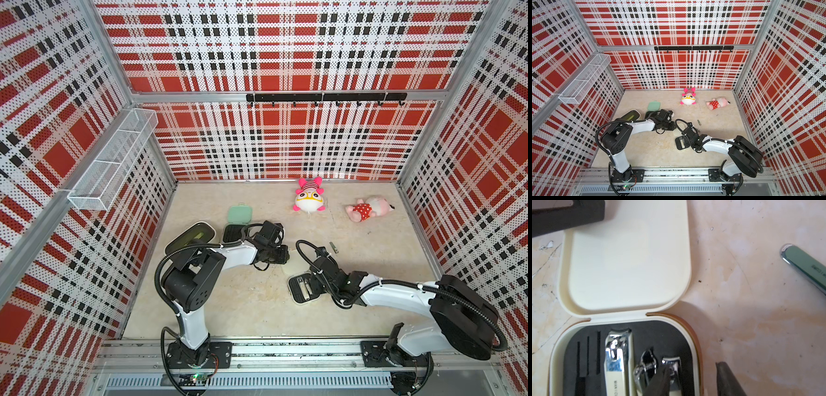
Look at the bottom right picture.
The cream case at 554,367 is at a depth of 116 mm.
Relative to the jaws, the side-to-side position of the large clipper at 617,367 is 50 mm to the left.
The green clipper at 822,276 lies roughly 107 mm from the fingertips.
The large clipper at 617,367 lies ahead of the gripper tips, along the gripper axis, by 10 mm.
The lateral shift required before the jaws line up with the cream case at 554,367 is 102 mm to the left.
